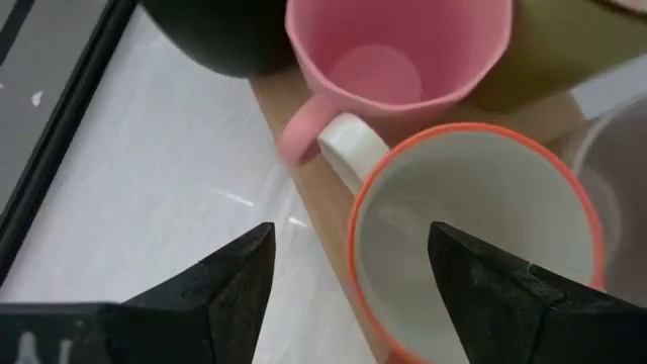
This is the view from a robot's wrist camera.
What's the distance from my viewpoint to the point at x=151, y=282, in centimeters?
~35.8 cm
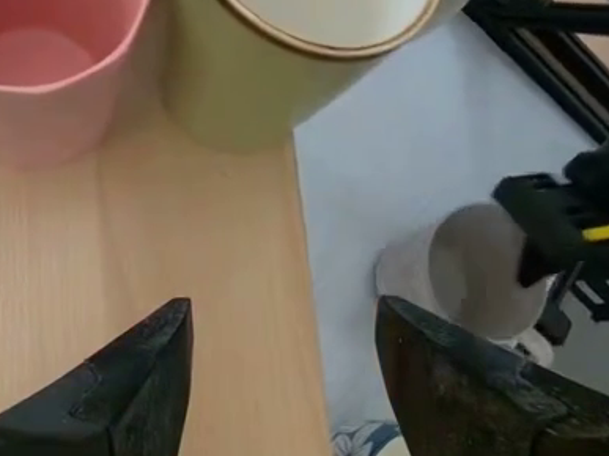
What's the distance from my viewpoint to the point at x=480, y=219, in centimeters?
~40.9 cm
